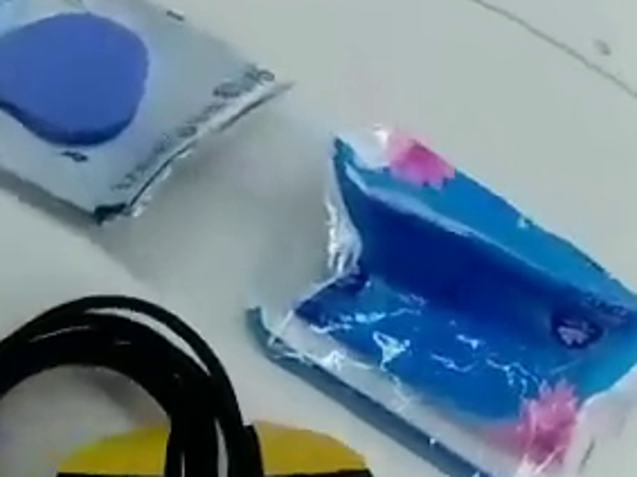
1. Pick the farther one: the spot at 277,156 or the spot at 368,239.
The spot at 277,156.
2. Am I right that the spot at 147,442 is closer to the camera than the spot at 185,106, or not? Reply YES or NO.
YES.
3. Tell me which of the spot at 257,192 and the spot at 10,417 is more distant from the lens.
The spot at 257,192.
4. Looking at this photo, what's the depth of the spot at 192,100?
19.2 cm.
